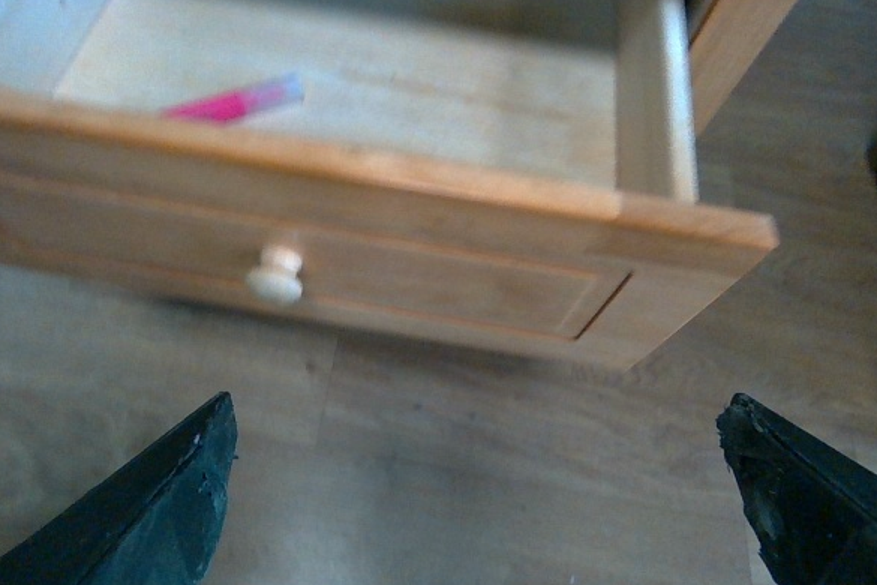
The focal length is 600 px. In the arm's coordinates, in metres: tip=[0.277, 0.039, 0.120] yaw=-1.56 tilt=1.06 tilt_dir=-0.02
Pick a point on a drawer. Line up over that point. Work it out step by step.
Drawer: pixel (389, 246)
Spot straight below the gripper: (395, 582)
Error right in the picture ≈ -0.015 m
Error up in the picture ≈ 0.102 m
Picture right, in the arm's axes = (cos(yaw), sin(yaw)) = (cos(-1.56), sin(-1.56)) = (0.011, -1.000)
Picture up, in the arm's axes = (-sin(yaw), cos(yaw)) = (1.000, 0.011)
Move = error right * picture right + error up * picture up = -0.015 * (0.011, -1.000) + 0.102 * (1.000, 0.011) = (0.102, 0.016) m
Target = tip + move = (0.277, 0.039) + (0.102, 0.016) = (0.379, 0.055) m
Length of the move = sqrt(0.102^2 + 0.016^2) = 0.103 m
Lined up before moving (within 0.02 m)? 0.103 >= 0.02, so no
